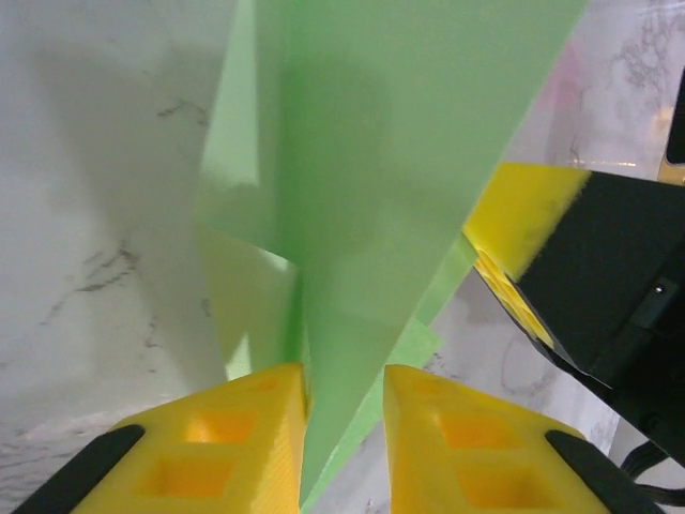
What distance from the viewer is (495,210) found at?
12.0 centimetres

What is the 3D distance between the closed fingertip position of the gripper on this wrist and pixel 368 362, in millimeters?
10

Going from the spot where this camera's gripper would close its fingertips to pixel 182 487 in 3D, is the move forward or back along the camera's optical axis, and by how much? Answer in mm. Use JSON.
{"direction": "back", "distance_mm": 36}

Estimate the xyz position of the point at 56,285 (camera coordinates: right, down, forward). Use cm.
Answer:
(-5.7, 0.6, 8.3)

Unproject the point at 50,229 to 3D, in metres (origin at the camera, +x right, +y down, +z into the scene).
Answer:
(-0.056, -0.005, 0.080)

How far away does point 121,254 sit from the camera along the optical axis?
3.55 inches

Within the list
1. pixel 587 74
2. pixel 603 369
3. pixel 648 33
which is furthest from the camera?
pixel 648 33

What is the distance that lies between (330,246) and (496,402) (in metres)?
0.05

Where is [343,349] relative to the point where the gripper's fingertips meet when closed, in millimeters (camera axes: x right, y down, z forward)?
(0, -6, 10)

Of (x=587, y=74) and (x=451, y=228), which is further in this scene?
(x=587, y=74)

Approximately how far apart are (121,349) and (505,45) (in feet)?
0.33

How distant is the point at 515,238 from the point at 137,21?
10.3cm

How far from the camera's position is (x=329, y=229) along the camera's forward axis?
10.2cm

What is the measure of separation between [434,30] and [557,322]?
82 millimetres

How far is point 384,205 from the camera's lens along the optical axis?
0.09 meters

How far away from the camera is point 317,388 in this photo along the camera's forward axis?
0.11 m

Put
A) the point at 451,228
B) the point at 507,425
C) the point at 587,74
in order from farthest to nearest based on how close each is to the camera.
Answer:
the point at 587,74 → the point at 451,228 → the point at 507,425

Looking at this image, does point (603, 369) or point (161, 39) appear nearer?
point (161, 39)

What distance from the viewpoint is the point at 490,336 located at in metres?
0.22

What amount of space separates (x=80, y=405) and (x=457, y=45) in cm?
10.8

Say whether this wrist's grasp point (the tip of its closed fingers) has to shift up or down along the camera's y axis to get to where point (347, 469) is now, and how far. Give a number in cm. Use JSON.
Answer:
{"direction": "down", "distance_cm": 5.4}

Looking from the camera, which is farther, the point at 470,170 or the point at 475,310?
the point at 475,310

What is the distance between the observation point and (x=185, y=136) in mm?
94

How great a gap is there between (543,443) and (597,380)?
9.0cm

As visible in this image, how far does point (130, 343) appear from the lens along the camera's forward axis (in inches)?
3.76

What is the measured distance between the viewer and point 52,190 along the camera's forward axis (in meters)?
0.08

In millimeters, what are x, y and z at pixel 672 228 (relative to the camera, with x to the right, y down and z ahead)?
(87, -7, 109)
